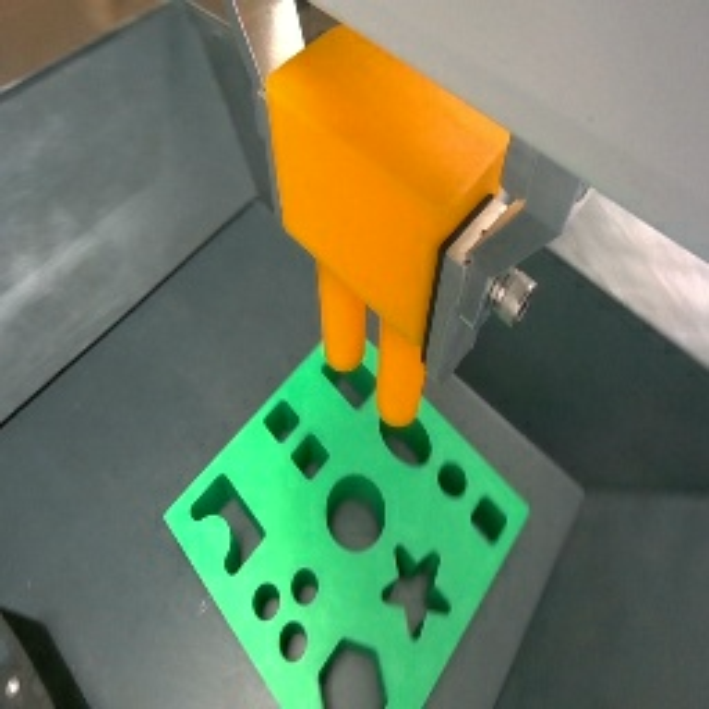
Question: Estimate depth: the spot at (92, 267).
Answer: The spot at (92, 267) is at a depth of 498 mm.

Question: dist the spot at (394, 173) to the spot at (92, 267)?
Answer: The spot at (92, 267) lies at a distance from the spot at (394, 173) of about 492 mm.

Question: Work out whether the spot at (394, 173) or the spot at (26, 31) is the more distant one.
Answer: Of the spot at (394, 173) and the spot at (26, 31), the more remote from the camera is the spot at (26, 31).

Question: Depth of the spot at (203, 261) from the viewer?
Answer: Along the camera's viewing axis, the spot at (203, 261) is 561 mm out.

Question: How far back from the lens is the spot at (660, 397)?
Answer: The distance from the camera to the spot at (660, 397) is 360 mm.

